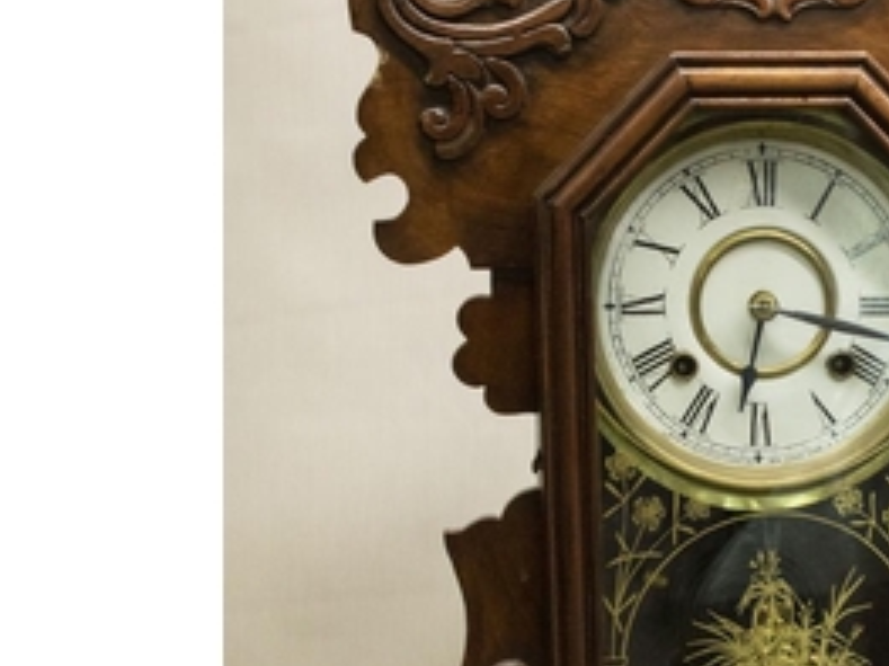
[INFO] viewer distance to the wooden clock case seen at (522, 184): 1.21 m
